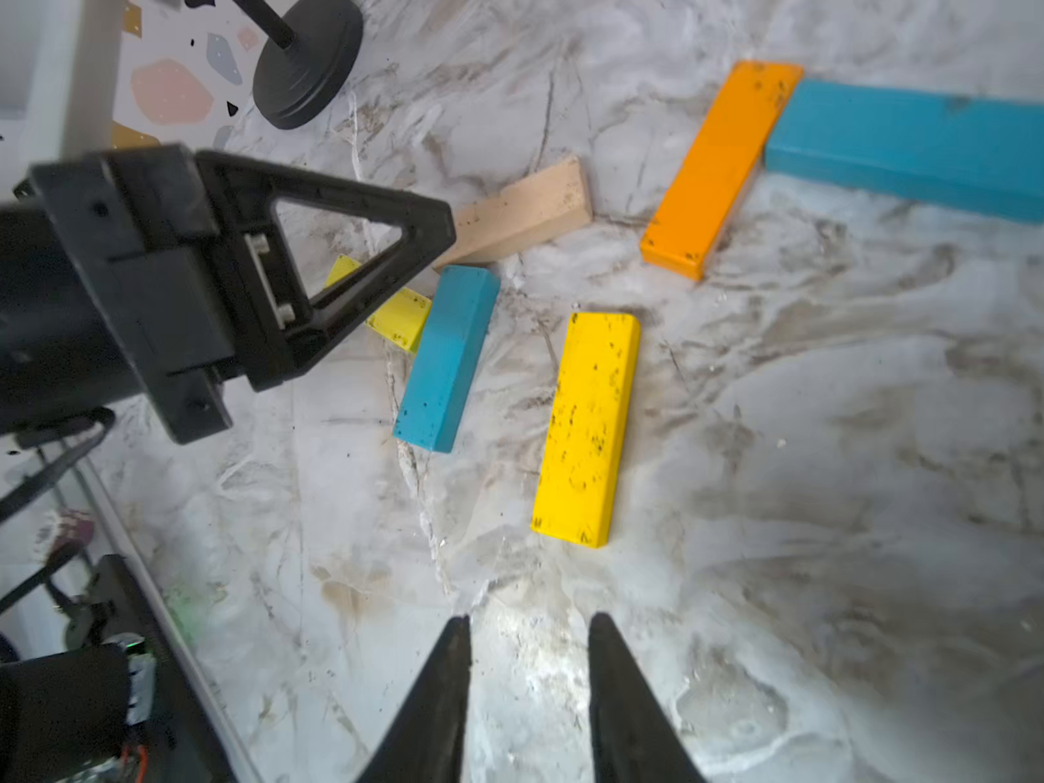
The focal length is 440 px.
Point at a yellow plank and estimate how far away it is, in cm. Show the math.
Pixel: (583, 429)
Endpoints: (549, 421), (625, 433)
Size in pixels = √((625 − 549)² + (433 − 421)²) = 77 px
Real size ≈ 3.2 cm
Distance = focal length × real size ÷ size in pixels = 440 × 3.2 ÷ 77 = 18.3 cm
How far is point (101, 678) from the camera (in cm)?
26.0
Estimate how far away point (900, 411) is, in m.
0.15
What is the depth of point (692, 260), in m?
0.18
